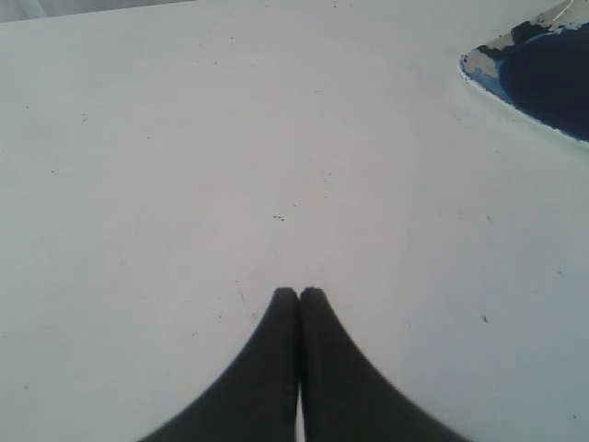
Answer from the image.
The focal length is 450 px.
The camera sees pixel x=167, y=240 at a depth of 0.33 m.
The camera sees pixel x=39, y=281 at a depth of 0.31 m.
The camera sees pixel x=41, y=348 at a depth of 0.27 m.
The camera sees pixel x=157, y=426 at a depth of 0.23 m.
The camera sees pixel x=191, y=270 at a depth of 0.30 m.
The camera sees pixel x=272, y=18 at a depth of 0.61 m.
